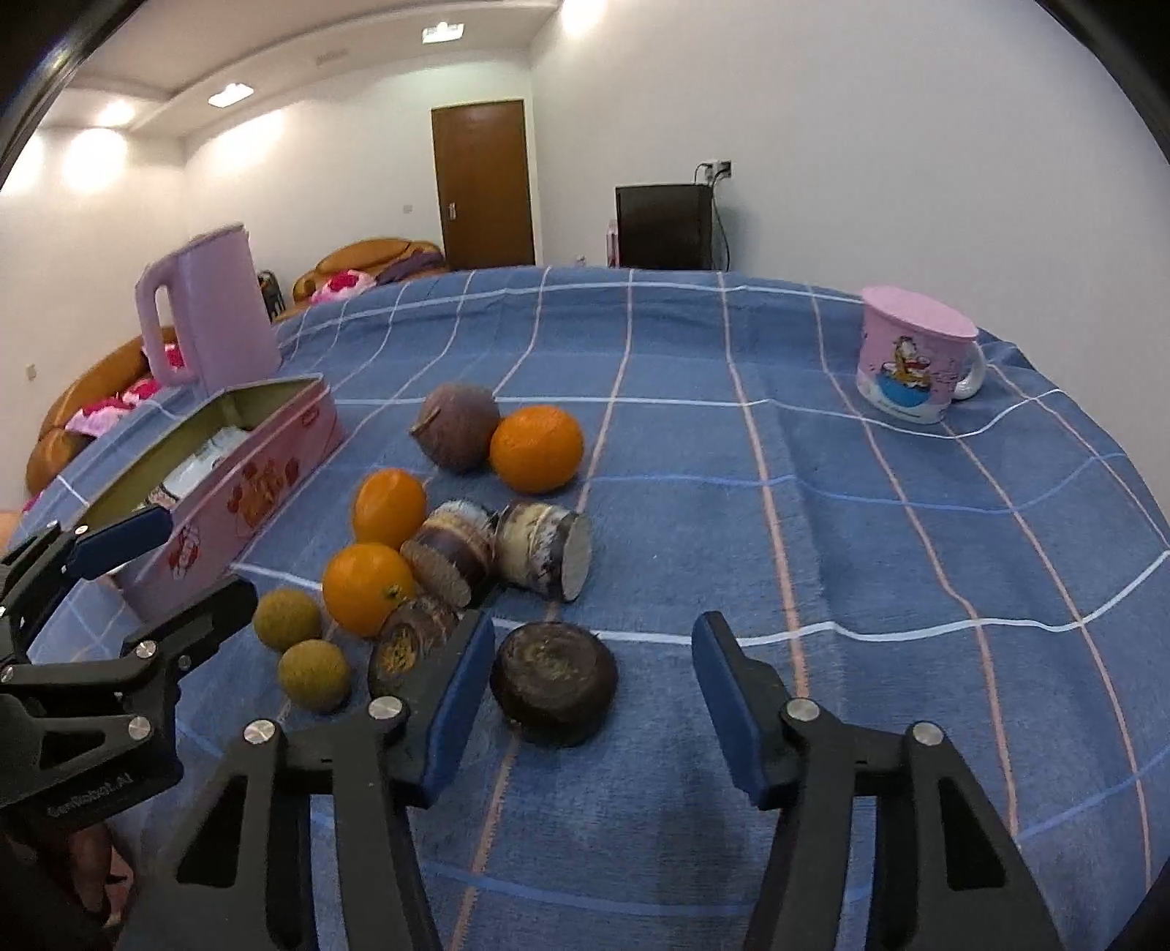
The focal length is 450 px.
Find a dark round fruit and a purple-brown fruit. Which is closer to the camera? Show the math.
Dark round fruit: pixel (554, 682), depth ≈ 11.7 cm
Purple-brown fruit: pixel (456, 427), depth ≈ 21.2 cm
Comparison: 11.7 < 21.2
Answer: dark round fruit
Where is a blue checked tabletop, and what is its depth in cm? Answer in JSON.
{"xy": [842, 526], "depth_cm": 18.9}
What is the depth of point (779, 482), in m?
0.208
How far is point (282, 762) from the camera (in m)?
0.054
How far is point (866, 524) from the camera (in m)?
0.190
